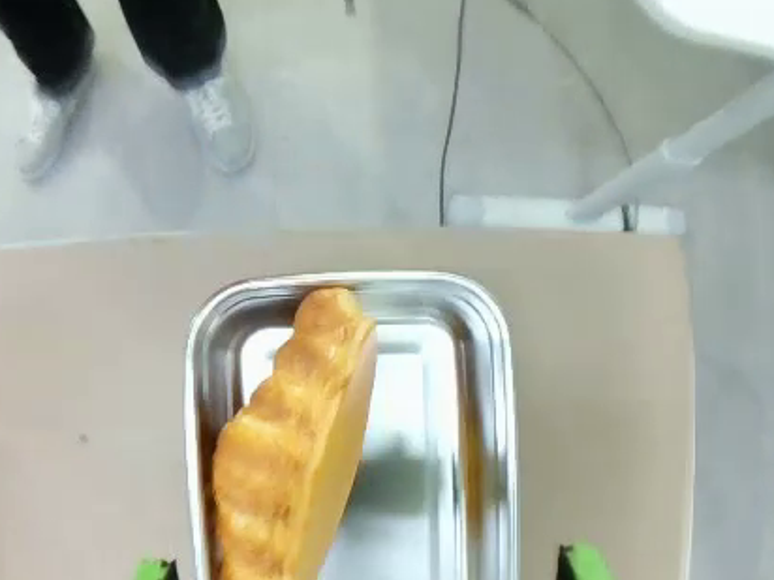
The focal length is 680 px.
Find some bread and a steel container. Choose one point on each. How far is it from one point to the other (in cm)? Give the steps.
Bread: at (280, 464), depth ≈ 24.1 cm
Steel container: at (483, 485), depth ≈ 28.5 cm
Gap in the image plane ≈ 8.5 cm
Depth gap = 28.5 - 24.1 = 4.4 cm
Distance = sqrt(gap in the image plane^2 + depth gap^2) = sqrt(8.5^2 + 4.4^2) = 9.6 cm
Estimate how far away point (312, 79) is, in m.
1.19
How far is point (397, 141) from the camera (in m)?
1.18
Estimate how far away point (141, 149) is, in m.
1.18
